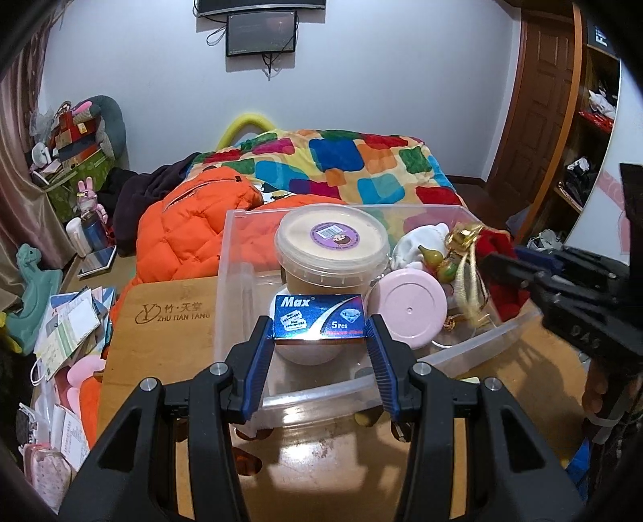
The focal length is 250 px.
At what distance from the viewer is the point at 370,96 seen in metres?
1.393

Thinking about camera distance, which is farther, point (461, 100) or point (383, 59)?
point (461, 100)

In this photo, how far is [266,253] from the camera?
234 millimetres

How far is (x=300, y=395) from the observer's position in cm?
9.2

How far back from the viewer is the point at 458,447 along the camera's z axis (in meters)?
0.122

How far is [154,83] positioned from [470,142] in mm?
2523

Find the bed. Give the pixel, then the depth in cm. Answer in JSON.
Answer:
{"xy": [362, 160], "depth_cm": 71.7}

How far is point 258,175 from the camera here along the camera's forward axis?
636 millimetres

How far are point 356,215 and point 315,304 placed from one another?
6.8cm

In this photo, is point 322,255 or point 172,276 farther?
point 172,276

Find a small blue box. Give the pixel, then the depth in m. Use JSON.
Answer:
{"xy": [318, 320], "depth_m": 0.123}

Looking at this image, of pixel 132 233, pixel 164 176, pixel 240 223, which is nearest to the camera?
pixel 240 223

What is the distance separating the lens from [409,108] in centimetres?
148.9

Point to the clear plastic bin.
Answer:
[461, 348]

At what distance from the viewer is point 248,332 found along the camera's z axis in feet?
0.576

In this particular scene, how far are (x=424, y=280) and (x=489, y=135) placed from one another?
97.67 inches

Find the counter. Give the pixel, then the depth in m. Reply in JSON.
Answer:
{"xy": [161, 320], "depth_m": 0.195}

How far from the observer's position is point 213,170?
0.411 m

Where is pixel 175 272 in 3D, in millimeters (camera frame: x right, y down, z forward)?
(-195, 18, 288)

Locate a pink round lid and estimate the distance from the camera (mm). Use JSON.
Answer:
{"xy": [408, 306], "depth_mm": 167}

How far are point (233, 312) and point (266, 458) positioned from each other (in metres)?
0.102

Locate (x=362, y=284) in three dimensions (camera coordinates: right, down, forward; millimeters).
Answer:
(22, 13, 129)

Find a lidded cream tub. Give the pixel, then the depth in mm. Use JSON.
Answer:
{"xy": [332, 249], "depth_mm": 134}
